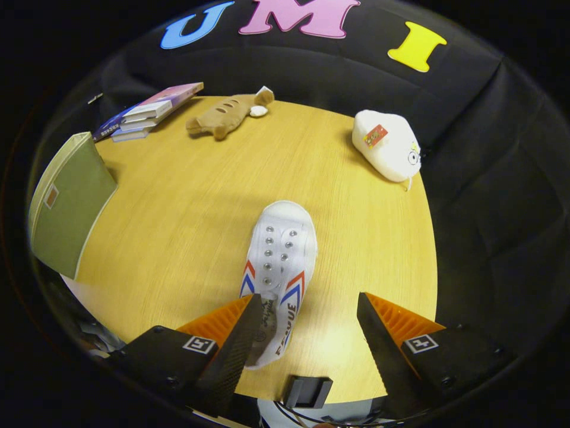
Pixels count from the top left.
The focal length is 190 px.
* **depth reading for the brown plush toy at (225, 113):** 38 centimeters
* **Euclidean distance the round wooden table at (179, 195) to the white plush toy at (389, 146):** 38 centimeters
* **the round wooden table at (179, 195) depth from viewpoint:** 31 centimeters
